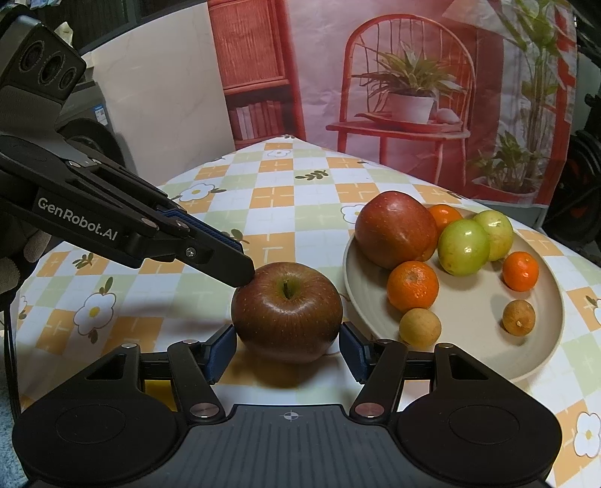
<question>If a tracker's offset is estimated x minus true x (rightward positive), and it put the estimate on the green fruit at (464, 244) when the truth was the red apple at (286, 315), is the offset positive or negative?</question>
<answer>positive</answer>
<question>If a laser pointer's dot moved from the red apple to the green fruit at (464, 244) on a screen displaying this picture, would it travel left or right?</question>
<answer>right</answer>
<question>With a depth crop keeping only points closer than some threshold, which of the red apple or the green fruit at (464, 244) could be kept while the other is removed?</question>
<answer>the red apple</answer>
